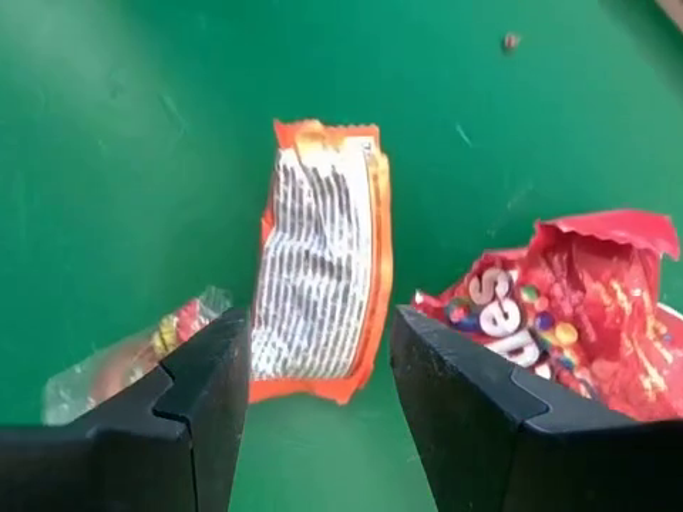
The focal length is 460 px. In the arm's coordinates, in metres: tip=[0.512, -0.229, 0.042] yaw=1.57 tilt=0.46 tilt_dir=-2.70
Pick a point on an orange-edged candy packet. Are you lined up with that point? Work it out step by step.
Orange-edged candy packet: at (323, 270)
Spot straight below the gripper: (337, 326)
Gap right in the picture ≈ -0.003 m
Gap up in the picture ≈ 0.014 m
Picture right, in the arm's axes = (cos(yaw), sin(yaw)) = (cos(1.57), sin(1.57)) = (0.001, 1.000)
Picture up, in the arm's axes = (-sin(yaw), cos(yaw)) = (-1.000, 0.001)
Move = gap right × picture right + gap up × picture up = -0.003 × (0.001, 1.000) + 0.014 × (-1.000, 0.001) = (-0.014, -0.003) m
Goal = tip + move = (0.512, -0.229) + (-0.014, -0.003) = (0.498, -0.232) m
Length of the move = √((-0.014)² + (-0.003)²) = 0.014 m
Lined up (within 0.02 m)? 0.014 < 0.02, so yes
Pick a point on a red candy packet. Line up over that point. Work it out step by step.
Red candy packet: at (575, 320)
Spot straight below the gripper: (337, 326)
Gap right in the picture ≈ 0.062 m
Gap up in the picture ≈ 0.002 m
Picture right, in the arm's axes = (cos(yaw), sin(yaw)) = (cos(1.57), sin(1.57)) = (0.001, 1.000)
Picture up, in the arm's axes = (-sin(yaw), cos(yaw)) = (-1.000, 0.001)
Move = gap right × picture right + gap up × picture up = 0.062 × (0.001, 1.000) + 0.002 × (-1.000, 0.001) = (-0.002, 0.062) m
Goal = tip + move = (0.512, -0.229) + (-0.002, 0.062) = (0.510, -0.167) m
Length of the move = √((-0.002)² + 0.062²) = 0.062 m
Already lined up (within 0.02 m)? 0.062 ≥ 0.02, so no
